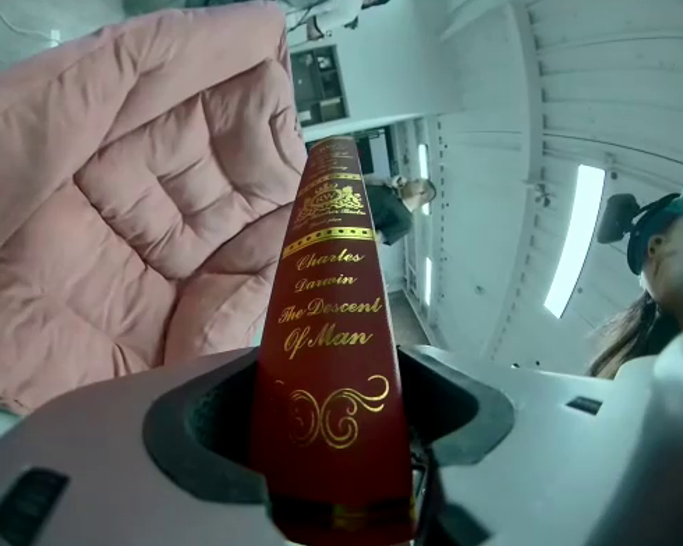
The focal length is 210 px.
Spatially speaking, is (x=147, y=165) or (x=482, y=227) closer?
(x=147, y=165)

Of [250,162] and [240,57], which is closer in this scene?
[240,57]

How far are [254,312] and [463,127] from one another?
3.151 meters

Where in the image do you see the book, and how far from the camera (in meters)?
(333, 336), 0.089 meters

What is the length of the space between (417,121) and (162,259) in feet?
12.969

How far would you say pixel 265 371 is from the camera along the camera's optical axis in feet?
0.289

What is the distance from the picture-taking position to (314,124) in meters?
1.957

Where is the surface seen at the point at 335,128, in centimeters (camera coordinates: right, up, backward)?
(-6.4, 168.0, -211.8)

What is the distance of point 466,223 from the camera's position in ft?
9.283

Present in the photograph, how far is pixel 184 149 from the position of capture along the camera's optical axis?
310 millimetres

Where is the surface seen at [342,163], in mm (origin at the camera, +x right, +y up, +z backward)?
(1, 80, -141)

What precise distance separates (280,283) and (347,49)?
276.2cm

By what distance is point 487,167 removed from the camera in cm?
204.0

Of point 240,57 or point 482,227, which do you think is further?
point 482,227

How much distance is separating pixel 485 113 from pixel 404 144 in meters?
2.117

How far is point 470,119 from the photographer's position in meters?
1.962

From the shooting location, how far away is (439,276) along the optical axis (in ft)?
13.473

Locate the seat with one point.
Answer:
(95,226)

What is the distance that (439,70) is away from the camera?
5.603ft
